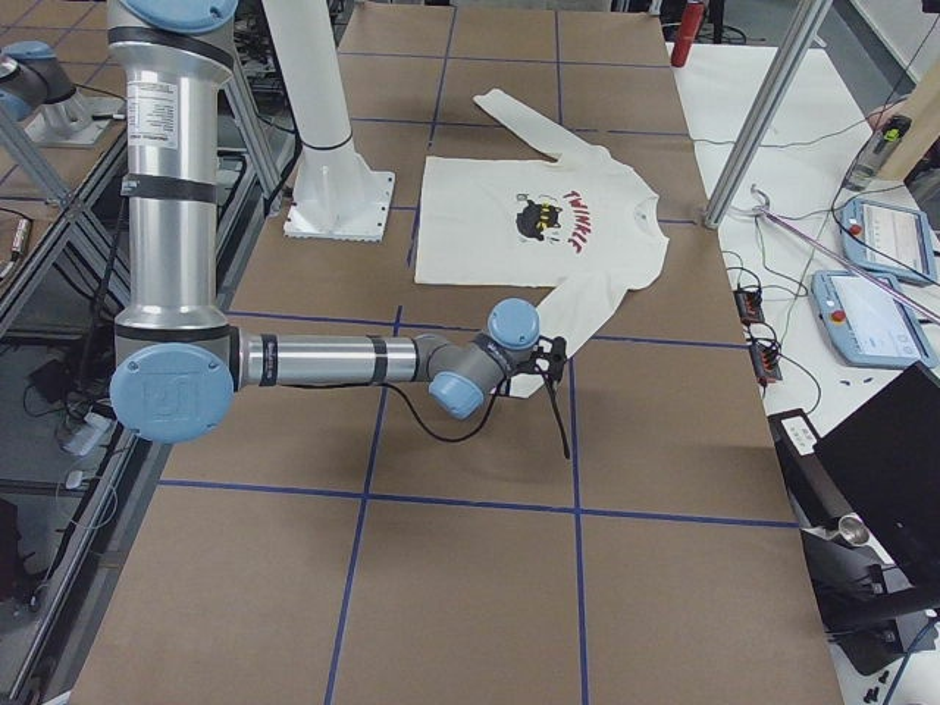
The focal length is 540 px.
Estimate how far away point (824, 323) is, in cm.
136.8
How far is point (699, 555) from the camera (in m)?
0.96
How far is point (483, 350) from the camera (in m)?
0.80
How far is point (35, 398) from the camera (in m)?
1.97
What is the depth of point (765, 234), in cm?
158.5
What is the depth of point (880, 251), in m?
1.51
